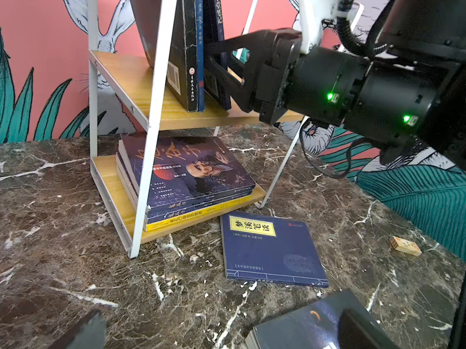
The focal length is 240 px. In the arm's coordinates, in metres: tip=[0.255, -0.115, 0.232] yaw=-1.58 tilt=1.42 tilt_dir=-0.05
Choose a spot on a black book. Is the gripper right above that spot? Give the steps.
Black book: pixel (213, 27)
Going straight down, the gripper lands: below the picture
Gap right in the picture ≈ -0.021 m
Gap up in the picture ≈ 0.237 m
Picture right, in the arm's axes = (cos(yaw), sin(yaw)) = (cos(-1.58), sin(-1.58)) = (-0.009, -1.000)
Picture up, in the arm's axes = (-sin(yaw), cos(yaw)) = (1.000, -0.009)
Move = gap right × picture right + gap up × picture up = -0.021 × (-0.009, -1.000) + 0.237 × (1.000, -0.009) = (0.237, 0.019) m
New position = tip + move = (0.255, -0.115) + (0.237, 0.019) = (0.492, -0.096) m
Distance to move = √(0.237² + 0.019²) = 0.238 m
Lined up (within 0.02 m)? 0.238 ≥ 0.02, so no
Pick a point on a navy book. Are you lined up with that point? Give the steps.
Navy book: pixel (270, 252)
Going straight down, the gripper lands: below the picture
Gap right in the picture ≈ 0.154 m
Gap up in the picture ≈ 0.235 m
Picture right, in the arm's axes = (cos(yaw), sin(yaw)) = (cos(-1.58), sin(-1.58)) = (-0.009, -1.000)
Picture up, in the arm's axes = (-sin(yaw), cos(yaw)) = (1.000, -0.009)
Move = gap right × picture right + gap up × picture up = 0.154 × (-0.009, -1.000) + 0.235 × (1.000, -0.009) = (0.234, -0.156) m
New position = tip + move = (0.255, -0.115) + (0.234, -0.156) = (0.489, -0.271) m
Distance to move = √(0.234² + (-0.156)²) = 0.281 m
Lined up (within 0.02 m)? 0.281 ≥ 0.02, so no
